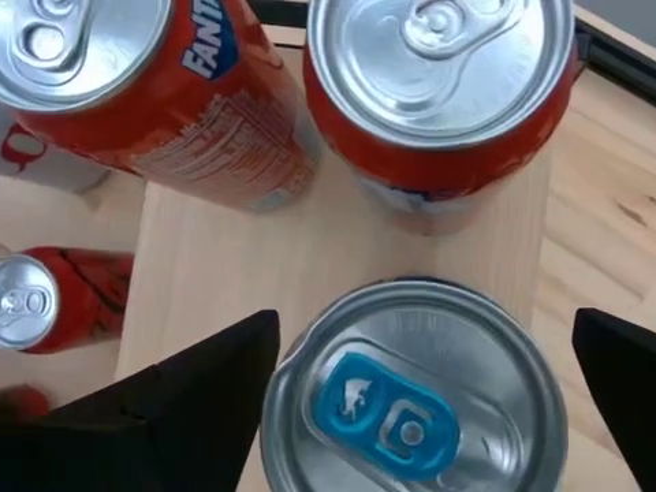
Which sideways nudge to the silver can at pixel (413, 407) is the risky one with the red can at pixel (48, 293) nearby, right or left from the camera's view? Left
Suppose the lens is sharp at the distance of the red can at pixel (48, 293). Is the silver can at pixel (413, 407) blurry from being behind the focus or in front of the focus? In front of the focus
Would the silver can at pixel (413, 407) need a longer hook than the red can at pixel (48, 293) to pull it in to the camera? No
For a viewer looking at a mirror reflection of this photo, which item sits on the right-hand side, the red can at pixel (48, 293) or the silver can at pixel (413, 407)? The red can
